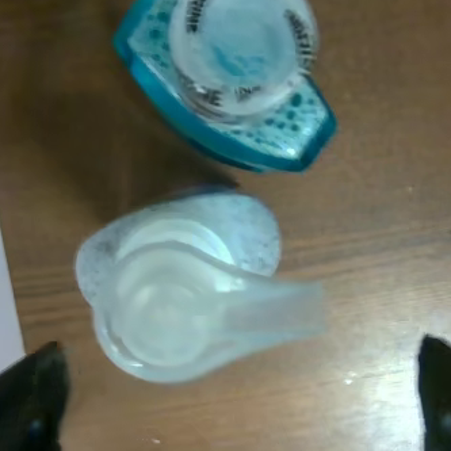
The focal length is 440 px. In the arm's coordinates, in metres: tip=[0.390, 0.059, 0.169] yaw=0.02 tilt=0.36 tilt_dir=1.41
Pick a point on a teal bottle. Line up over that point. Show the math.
Teal bottle: at (233, 64)
Where the gripper would land: (222, 346)
Error right in the image ~ 0.001 m
Error up in the image ~ 0.065 m
Image right, in the arm's axes = (cos(yaw), sin(yaw)) = (cos(0.02), sin(0.02)) = (1.000, 0.020)
Image up, in the arm's axes = (-sin(yaw), cos(yaw)) = (-0.020, 1.000)
Move = error right * image right + error up * image up = 0.001 * (1.000, 0.020) + 0.065 * (-0.020, 1.000) = (0.000, 0.065) m
Target = tip + move = (0.390, 0.059) + (0.000, 0.065) = (0.390, 0.124) m
Distance to move = sqrt(0.000**2 + 0.065**2) = 0.065 m
Lined up to begin with (within 0.02 m)? 0.065 >= 0.02, so no
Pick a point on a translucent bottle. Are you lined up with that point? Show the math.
Translucent bottle: at (183, 295)
Where the gripper would land: (222, 346)
Error right in the image ~ -0.009 m
Error up in the image ~ 0.012 m
Image right, in the arm's axes = (cos(yaw), sin(yaw)) = (cos(0.02), sin(0.02)) = (1.000, 0.020)
Image up, in the arm's axes = (-sin(yaw), cos(yaw)) = (-0.020, 1.000)
Move = error right * image right + error up * image up = -0.009 * (1.000, 0.020) + 0.012 * (-0.020, 1.000) = (-0.009, 0.012) m
Target = tip + move = (0.390, 0.059) + (-0.009, 0.012) = (0.381, 0.071) m
Distance to move = sqrt((-0.009)**2 + 0.012**2) = 0.015 m
Lined up (within 0.02 m)? 0.015 < 0.02, so yes
